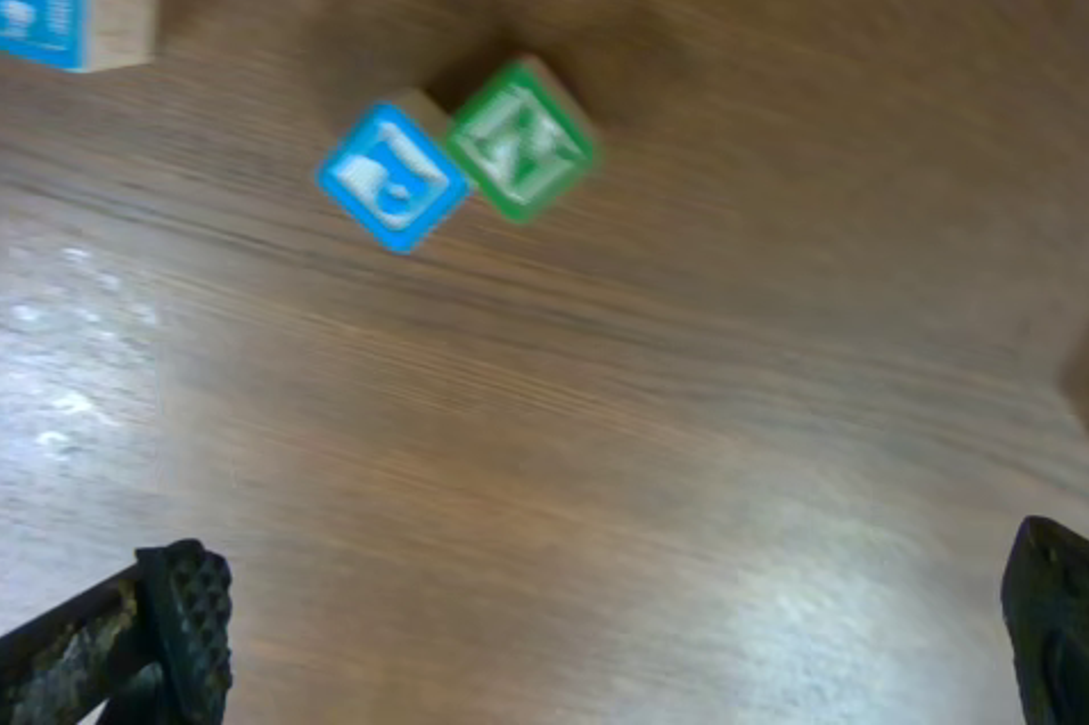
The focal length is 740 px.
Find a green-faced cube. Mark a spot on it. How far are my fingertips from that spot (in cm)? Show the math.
Where the fingertips would meet: at (585, 578), depth ≈ 9.5 cm
Green-faced cube: at (525, 140), depth ≈ 18.8 cm
Ahead = object depth - fingertip depth = 18.8 - 9.5 = 9.3 cm
Right of the fingertips ≈ -1.6 cm
Down from the fingertips ≈ -7.8 cm
Total distance = √(ahead² + right² + down²) = √(9.3² + (-1.6)² + (-7.8)²) = 12.2 cm
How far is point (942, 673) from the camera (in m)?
0.30
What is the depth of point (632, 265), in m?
0.23
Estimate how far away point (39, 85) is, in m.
0.22
